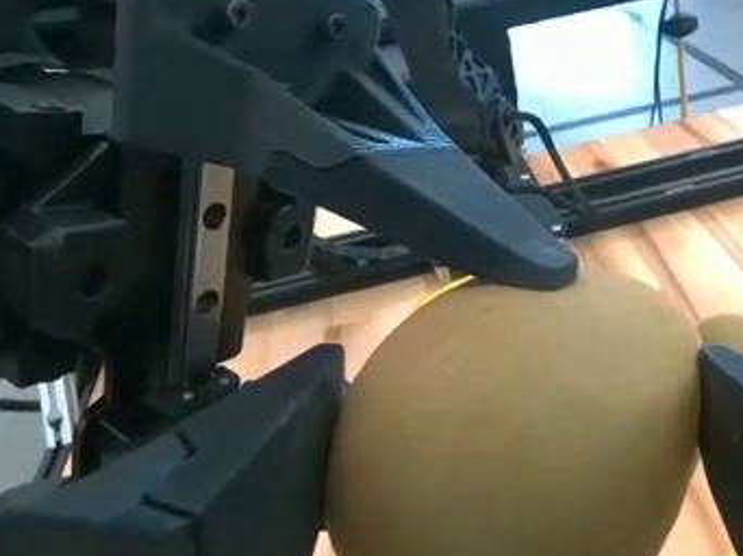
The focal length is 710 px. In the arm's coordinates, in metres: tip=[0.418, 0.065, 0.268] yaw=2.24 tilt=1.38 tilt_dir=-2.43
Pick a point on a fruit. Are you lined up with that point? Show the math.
Fruit: at (513, 448)
Going straight down, the gripper lands at: (532, 371)
Gap right in the picture: about -0.004 m
Gap up in the picture: about -0.021 m
Picture right, in the arm's axes = (cos(yaw), sin(yaw)) = (cos(2.24), sin(2.24)) = (-0.620, 0.784)
Picture up, in the arm's axes = (-sin(yaw), cos(yaw)) = (-0.784, -0.620)
Move = gap right * picture right + gap up * picture up = -0.004 * (-0.620, 0.784) + (-0.021) * (-0.784, -0.620) = (0.019, 0.010) m
Target = tip + move = (0.418, 0.065) + (0.019, 0.010) = (0.437, 0.075) m
Distance to move = sqrt(0.019^2 + 0.010^2) = 0.021 m
Lined up (within 0.02 m)? 0.021 >= 0.02, so no
